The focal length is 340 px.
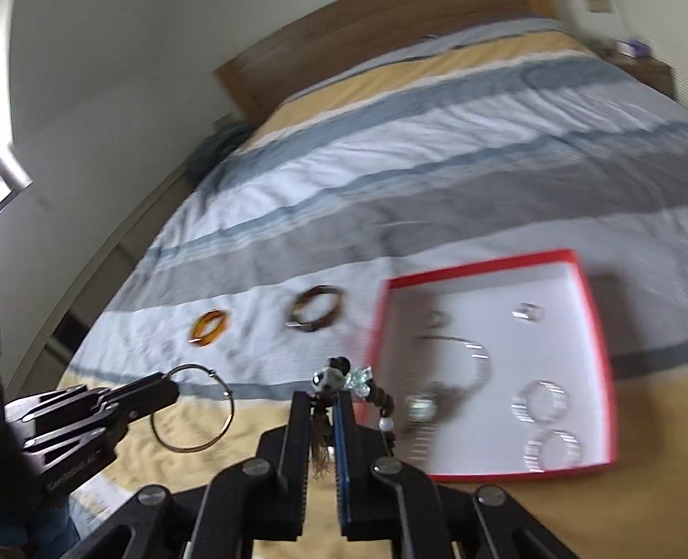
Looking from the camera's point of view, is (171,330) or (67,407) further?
(171,330)

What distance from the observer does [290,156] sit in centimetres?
105.4

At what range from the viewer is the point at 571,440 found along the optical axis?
193mm

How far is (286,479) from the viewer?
7.3cm

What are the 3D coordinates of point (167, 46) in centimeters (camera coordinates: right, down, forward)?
(-104.9, -150.3, 152.9)

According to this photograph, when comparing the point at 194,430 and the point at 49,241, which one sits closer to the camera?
the point at 194,430

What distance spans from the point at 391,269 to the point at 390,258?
21 millimetres

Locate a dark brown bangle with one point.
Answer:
[317, 306]

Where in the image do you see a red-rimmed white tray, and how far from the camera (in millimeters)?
[602, 371], 190 millimeters

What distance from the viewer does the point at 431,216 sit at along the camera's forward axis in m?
0.466

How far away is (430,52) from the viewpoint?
3.761 feet

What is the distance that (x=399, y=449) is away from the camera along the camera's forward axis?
10.15 inches

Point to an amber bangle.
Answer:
(209, 328)

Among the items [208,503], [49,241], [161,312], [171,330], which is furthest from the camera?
[49,241]

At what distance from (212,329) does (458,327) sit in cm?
38.0

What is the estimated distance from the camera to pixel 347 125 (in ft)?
3.345

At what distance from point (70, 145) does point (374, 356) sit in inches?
72.38

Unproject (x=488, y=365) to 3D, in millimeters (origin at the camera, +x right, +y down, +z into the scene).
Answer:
(130, 74, 277)

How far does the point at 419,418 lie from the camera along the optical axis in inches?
10.62

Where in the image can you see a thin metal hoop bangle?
(193, 408)

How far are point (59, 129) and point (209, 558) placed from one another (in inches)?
77.36
